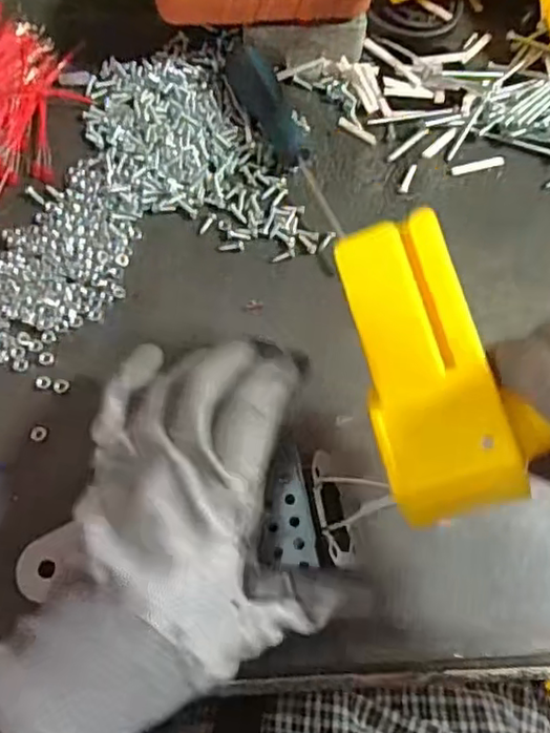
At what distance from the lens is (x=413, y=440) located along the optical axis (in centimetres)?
24.2

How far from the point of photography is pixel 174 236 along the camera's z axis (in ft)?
1.242

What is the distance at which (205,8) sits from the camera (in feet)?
1.234

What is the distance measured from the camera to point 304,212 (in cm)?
39.4

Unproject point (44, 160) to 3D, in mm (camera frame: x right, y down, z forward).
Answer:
(-135, -121, 392)

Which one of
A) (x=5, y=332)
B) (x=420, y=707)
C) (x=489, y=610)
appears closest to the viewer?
(x=489, y=610)

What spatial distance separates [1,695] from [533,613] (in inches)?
9.23

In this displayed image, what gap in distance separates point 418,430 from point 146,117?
0.269 meters

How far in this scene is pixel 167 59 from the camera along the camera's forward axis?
0.421m

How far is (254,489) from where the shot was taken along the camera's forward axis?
25.2 cm

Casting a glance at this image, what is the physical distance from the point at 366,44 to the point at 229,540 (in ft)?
1.103

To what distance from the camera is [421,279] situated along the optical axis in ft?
0.824

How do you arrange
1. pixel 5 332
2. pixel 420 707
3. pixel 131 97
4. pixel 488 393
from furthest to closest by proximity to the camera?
pixel 420 707
pixel 131 97
pixel 5 332
pixel 488 393

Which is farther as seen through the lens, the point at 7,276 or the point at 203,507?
the point at 7,276

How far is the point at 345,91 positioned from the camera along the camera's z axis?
41.8cm

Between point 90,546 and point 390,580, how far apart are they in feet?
0.467

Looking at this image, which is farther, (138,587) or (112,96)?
(112,96)

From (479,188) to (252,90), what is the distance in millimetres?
148

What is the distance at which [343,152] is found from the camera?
40.6 cm

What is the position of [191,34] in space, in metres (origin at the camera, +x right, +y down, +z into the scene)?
(-0.054, -0.215, 0.429)

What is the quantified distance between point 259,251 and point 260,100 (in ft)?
0.305

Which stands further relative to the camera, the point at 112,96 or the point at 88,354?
the point at 112,96

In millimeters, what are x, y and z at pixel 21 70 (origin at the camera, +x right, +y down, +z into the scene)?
(-153, -179, 403)
